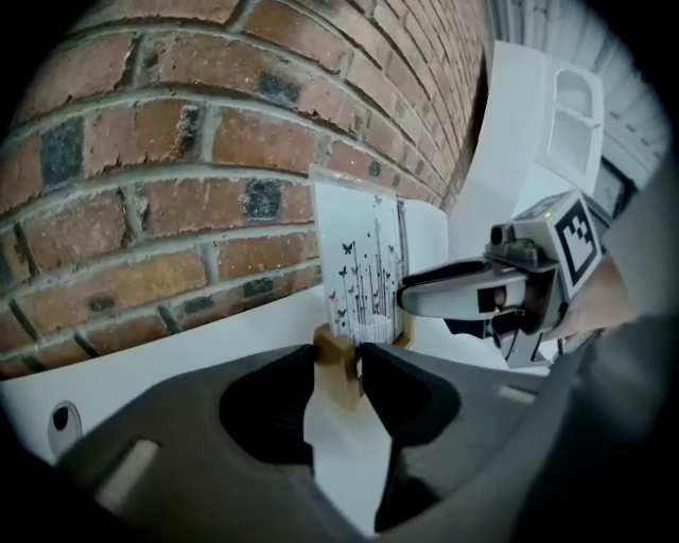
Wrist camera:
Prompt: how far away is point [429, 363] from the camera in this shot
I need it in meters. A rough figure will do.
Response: 0.06

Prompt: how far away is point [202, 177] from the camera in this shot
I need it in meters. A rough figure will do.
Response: 0.10

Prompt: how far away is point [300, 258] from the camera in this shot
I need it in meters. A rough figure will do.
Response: 0.22

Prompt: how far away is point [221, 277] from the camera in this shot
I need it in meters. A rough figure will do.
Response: 0.15

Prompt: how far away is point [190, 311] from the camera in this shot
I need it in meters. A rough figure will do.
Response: 0.14

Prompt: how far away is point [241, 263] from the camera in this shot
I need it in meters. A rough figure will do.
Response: 0.16

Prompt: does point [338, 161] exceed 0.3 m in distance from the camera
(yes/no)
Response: no

